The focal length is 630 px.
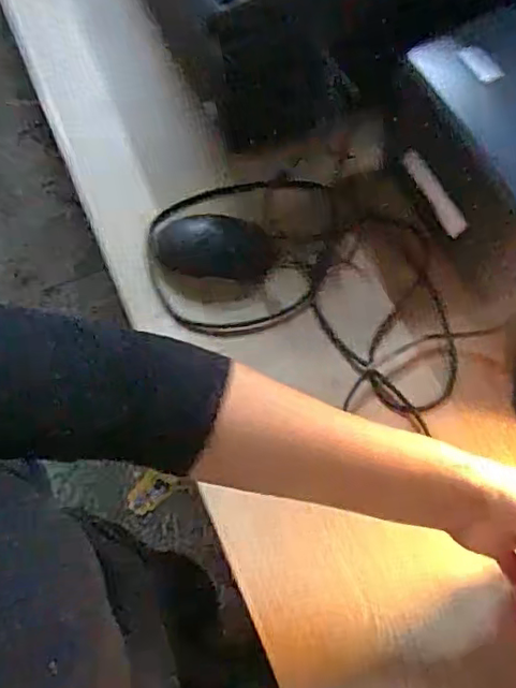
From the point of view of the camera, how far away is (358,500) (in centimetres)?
41.9

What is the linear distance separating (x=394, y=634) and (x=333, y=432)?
0.201 metres

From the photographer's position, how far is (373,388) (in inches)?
21.96

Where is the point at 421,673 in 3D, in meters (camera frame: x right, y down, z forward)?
(0.126, 0.252, 0.486)

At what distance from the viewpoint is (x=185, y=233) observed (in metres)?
0.614

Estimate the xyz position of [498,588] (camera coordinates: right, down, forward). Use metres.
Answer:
(0.191, 0.193, 0.491)

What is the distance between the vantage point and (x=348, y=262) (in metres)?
0.601

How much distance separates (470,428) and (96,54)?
0.586 metres

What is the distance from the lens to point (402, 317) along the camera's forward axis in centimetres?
57.5

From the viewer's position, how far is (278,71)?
63.0 centimetres

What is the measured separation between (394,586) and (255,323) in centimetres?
25.4

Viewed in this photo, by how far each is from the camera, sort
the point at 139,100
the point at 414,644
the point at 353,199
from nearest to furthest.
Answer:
the point at 414,644 < the point at 353,199 < the point at 139,100

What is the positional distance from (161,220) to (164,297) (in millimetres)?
81

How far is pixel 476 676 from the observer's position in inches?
18.65

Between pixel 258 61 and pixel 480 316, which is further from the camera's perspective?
pixel 258 61

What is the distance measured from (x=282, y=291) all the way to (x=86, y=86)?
14.10 inches

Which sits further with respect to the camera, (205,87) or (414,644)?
(205,87)

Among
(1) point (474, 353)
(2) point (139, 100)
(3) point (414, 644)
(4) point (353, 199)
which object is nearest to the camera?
(3) point (414, 644)

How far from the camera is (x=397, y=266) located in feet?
1.947

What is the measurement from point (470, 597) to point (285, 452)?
0.718 ft

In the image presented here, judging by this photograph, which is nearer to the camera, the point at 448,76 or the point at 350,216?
the point at 448,76

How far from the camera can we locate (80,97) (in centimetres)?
73.8

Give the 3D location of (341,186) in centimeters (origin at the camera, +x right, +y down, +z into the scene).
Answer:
(8.5, -15.8, 62.0)
